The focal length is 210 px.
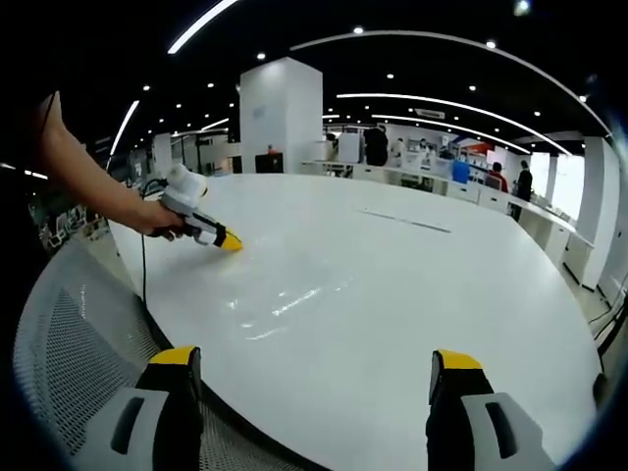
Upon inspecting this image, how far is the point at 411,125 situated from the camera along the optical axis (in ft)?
15.678

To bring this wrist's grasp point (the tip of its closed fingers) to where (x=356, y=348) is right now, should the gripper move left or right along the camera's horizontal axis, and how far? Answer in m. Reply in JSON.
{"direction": "right", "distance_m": 0.033}

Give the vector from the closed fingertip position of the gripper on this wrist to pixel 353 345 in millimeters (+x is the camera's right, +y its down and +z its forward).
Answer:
(31, 46, 78)

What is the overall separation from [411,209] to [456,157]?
18.066 ft

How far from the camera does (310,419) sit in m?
0.133

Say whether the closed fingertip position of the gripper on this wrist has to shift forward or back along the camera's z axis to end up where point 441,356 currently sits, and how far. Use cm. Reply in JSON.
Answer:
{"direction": "back", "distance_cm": 4.6}

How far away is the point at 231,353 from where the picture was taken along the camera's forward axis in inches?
7.54

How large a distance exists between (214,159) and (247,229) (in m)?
5.929

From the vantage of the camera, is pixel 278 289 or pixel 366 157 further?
pixel 366 157

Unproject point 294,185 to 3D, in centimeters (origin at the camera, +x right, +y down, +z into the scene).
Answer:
(-9.9, -32.7, 98.8)

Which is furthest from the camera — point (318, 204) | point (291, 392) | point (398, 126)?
point (398, 126)

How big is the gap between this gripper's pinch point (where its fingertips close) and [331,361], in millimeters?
83

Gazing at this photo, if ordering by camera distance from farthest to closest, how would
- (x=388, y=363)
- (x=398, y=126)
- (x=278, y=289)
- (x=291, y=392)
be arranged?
(x=398, y=126) → (x=278, y=289) → (x=388, y=363) → (x=291, y=392)

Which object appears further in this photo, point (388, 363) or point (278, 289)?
point (278, 289)

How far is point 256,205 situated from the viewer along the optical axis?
2.233 ft

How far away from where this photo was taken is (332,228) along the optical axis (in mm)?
499

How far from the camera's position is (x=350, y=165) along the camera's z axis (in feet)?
7.649

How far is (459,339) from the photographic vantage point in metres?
0.195

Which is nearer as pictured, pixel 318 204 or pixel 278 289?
pixel 278 289

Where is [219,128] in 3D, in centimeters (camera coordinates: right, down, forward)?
(-278.8, -361.8, 480.0)

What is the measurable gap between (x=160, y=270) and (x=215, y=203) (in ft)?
1.580

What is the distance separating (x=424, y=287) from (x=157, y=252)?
55.7cm

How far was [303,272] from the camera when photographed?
1.088ft

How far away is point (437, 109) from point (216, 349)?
21.384 feet

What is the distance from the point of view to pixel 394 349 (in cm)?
19.7

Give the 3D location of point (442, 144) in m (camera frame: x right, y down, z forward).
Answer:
(3.659, -3.092, 4.571)

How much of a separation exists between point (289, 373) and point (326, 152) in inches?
108.23
